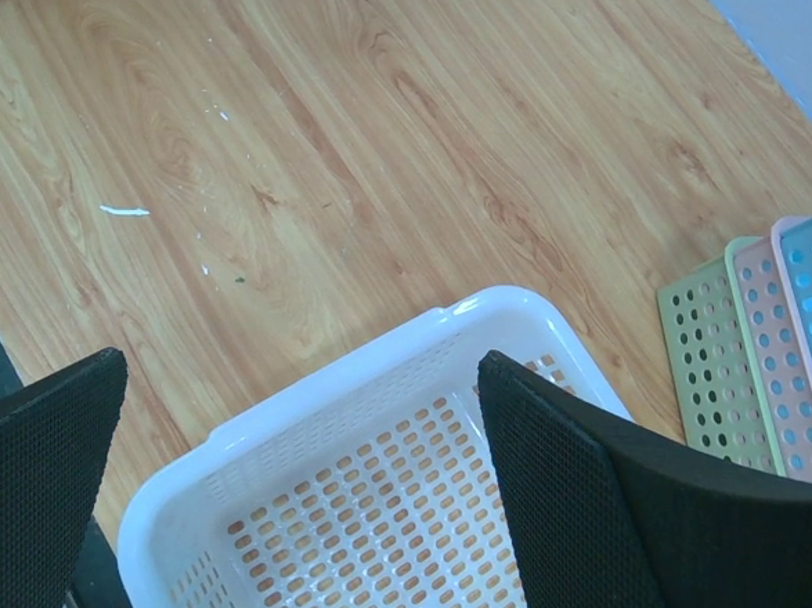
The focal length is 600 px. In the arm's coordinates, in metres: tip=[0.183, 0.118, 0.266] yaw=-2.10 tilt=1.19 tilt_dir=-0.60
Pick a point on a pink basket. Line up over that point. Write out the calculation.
Pink basket: pixel (796, 405)
Going straight down, the gripper lands at: (254, 421)
Error right in the picture ≈ 0.321 m
Error up in the picture ≈ 0.015 m
Picture right, in the arm's axes = (cos(yaw), sin(yaw)) = (cos(-2.10), sin(-2.10)) = (-0.505, -0.863)
Picture up, in the arm's axes = (-sin(yaw), cos(yaw)) = (0.863, -0.505)
Move = error right × picture right + error up × picture up = 0.321 × (-0.505, -0.863) + 0.015 × (0.863, -0.505) = (-0.149, -0.285) m
New position = tip + move = (0.183, 0.118) + (-0.149, -0.285) = (0.034, -0.167) m
Distance to move = √((-0.149)² + (-0.285)²) = 0.322 m
Lined up before the move (within 0.02 m)? 0.322 ≥ 0.02, so no
